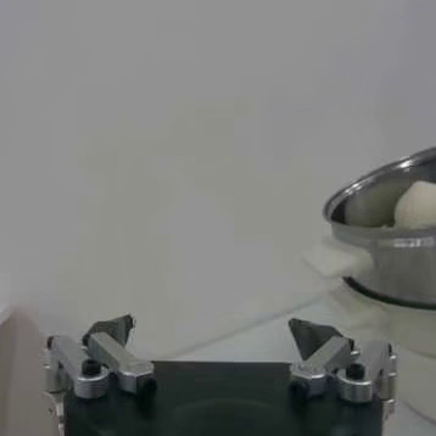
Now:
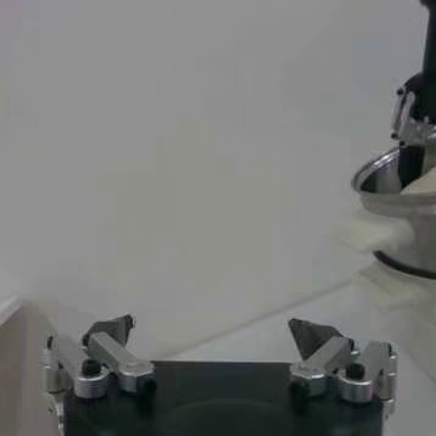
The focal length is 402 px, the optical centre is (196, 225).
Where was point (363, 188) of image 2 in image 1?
[333, 216]
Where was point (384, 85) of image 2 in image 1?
[362, 113]
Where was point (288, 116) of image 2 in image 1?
[272, 139]
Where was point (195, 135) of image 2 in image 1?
[183, 155]
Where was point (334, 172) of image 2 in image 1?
[314, 192]
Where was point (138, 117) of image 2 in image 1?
[129, 136]
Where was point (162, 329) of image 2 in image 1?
[148, 338]
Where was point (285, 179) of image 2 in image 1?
[268, 198]
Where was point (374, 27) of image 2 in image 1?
[354, 58]
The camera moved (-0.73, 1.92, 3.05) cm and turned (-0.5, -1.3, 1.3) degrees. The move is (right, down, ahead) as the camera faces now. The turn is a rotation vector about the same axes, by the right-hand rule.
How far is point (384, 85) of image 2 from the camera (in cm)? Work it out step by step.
Same point in image 1: (362, 113)
Lens distortion: small
Corrected for the turn = (362, 113) rotated by (0.5, 1.3, -1.3) degrees = (371, 104)
Shift in y = 104 − 85 = 19 px
Pixels from centre = 104 − 225 = -121 px
Depth = (focal length × move down − pixels from centre × move ahead) ÷ shift = (402 × 1.92 − (-121) × 3.05) ÷ 19 = (771.84 − (-369.05)) ÷ 19 = 1140.89 ÷ 19 = 60.0 cm
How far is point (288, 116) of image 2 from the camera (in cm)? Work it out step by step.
Same point in image 1: (272, 139)
Lens distortion: small
Corrected for the turn = (272, 139) rotated by (0.5, 1.3, -1.3) degrees = (280, 133)
Shift in y = 133 − 116 = 17 px
Pixels from centre = 133 − 225 = -92 px
Depth = (focal length × move down − pixels from centre × move ahead) ÷ shift = (402 × 1.92 − (-92) × 3.05) ÷ 17 = (771.84 − (-280.6)) ÷ 17 = 1052.44 ÷ 17 = 61.9 cm
